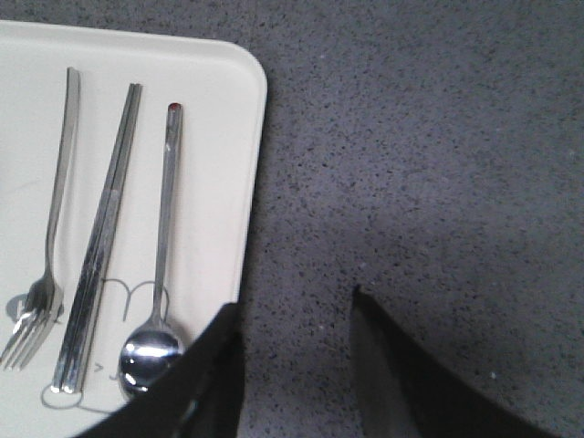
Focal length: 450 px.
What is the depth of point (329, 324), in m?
0.255
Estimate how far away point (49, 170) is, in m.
0.279
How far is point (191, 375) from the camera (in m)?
0.079
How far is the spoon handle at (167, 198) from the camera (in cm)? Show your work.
Actual size: about 13.5 cm
Edges: (158, 319), (175, 103)
Apparent size = sqrt((175 - 158)^2 + (319 - 103)^2) = 217 px
Depth = focal length * actual size / apparent size = 450 * 13.5 / 217 = 28.0 cm
